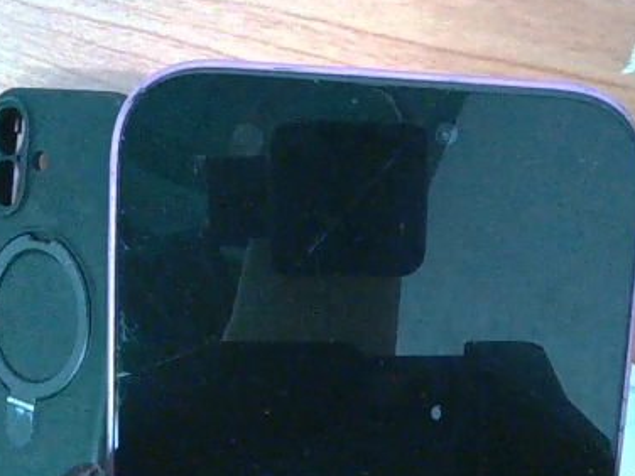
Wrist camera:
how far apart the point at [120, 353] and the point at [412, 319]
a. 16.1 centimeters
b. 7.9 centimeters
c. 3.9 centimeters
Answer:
c.
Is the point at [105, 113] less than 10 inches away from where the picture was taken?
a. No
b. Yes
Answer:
b.
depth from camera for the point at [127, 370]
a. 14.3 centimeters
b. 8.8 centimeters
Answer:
b.
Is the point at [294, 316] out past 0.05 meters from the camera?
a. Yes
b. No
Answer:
a.
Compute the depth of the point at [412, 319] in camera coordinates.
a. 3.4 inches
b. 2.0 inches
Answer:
a.
